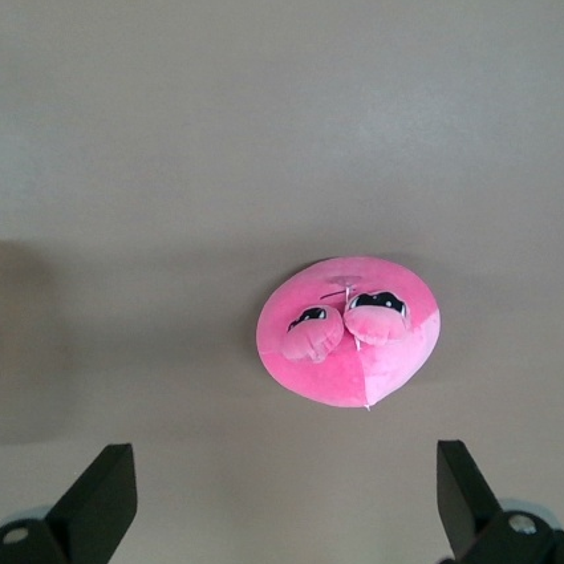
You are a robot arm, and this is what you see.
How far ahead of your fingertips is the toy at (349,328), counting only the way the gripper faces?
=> 10.6 in
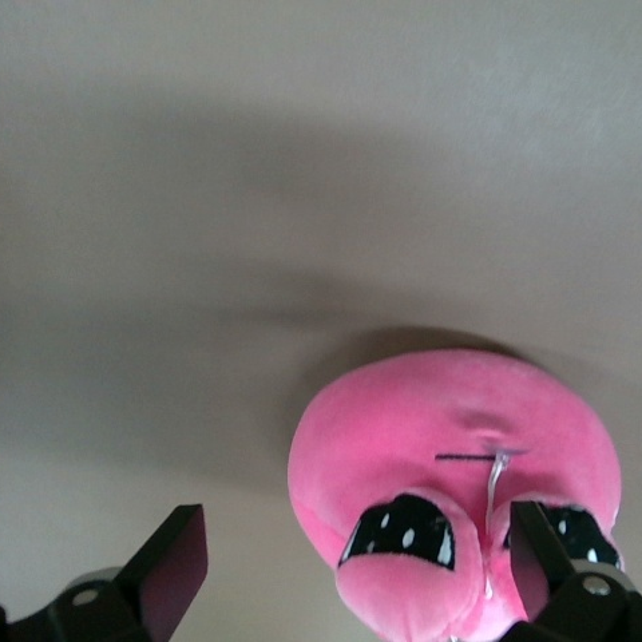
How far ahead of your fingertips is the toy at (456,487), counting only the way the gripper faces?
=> 2.4 in
